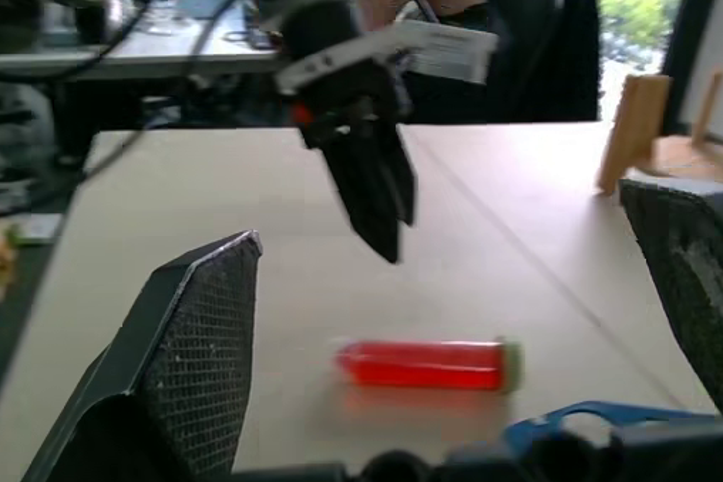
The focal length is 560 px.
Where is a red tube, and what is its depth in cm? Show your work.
Pixel: (486, 366)
Edge pixels: (339, 366), (517, 366)
Size in pixels = 517 - 339 = 178 px
Actual size ≈ 10.3 cm
Distance = focal length · actual size / size in pixels = 560 · 10.3 / 178 = 32.4 cm
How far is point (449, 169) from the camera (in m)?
0.648
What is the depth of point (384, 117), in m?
0.287
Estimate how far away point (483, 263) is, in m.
0.471
